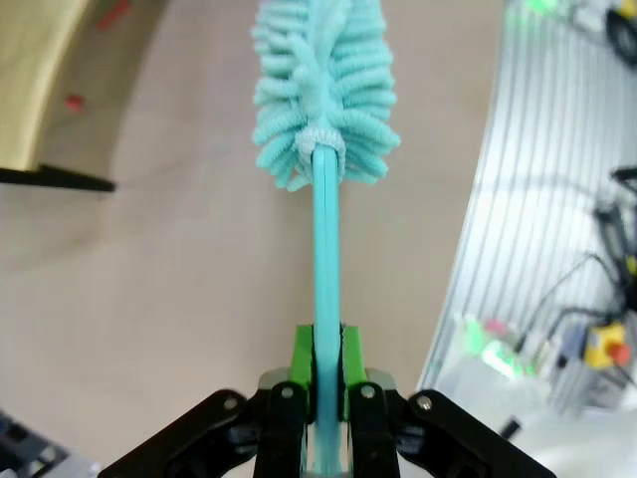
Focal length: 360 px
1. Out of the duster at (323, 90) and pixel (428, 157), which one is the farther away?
Pixel (428, 157)
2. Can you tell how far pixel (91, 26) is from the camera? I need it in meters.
Approximately 0.335 m
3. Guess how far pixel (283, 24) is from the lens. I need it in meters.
Approximately 0.139 m
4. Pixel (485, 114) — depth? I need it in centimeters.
Approximately 38.1 cm
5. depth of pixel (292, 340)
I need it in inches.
Approximately 15.2 in
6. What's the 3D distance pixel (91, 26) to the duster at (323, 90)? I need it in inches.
Approximately 16.7 in
